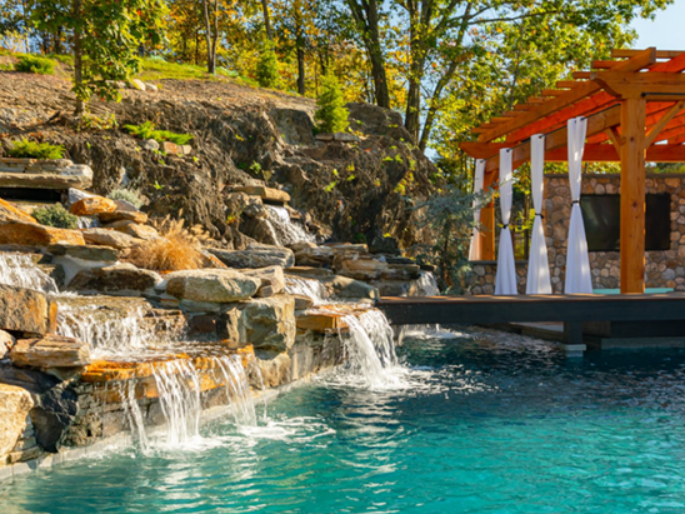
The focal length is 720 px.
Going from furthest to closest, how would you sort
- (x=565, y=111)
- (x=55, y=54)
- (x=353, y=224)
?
(x=55, y=54), (x=353, y=224), (x=565, y=111)

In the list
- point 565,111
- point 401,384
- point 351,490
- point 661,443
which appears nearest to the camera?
point 351,490

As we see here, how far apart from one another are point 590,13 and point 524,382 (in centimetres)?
1504

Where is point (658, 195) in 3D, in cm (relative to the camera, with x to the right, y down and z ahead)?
(717, -140, 1641)

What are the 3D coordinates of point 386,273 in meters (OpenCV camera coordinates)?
(0.72, 0.26, 11.70)

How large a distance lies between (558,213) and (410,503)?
13.4m

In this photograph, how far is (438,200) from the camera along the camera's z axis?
42.6 ft

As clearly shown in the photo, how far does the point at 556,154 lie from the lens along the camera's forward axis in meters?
15.7

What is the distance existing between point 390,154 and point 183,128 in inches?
191

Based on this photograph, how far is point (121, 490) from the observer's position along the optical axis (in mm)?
4278

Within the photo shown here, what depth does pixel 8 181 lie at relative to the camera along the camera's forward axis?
9643 millimetres

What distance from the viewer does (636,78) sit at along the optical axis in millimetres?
10136

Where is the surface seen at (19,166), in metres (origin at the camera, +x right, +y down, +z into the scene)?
(-4.63, -1.29, 10.11)

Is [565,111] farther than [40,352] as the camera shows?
Yes

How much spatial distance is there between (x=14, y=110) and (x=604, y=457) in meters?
11.1

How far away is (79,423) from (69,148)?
753 centimetres

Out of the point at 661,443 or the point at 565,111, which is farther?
the point at 565,111

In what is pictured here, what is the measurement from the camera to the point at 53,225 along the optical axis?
873 cm

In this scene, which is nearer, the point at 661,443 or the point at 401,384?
the point at 661,443

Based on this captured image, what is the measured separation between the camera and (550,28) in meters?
20.6

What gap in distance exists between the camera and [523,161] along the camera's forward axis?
1394cm

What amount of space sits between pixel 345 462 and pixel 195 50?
25892 mm

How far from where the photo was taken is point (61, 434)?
4.72 meters
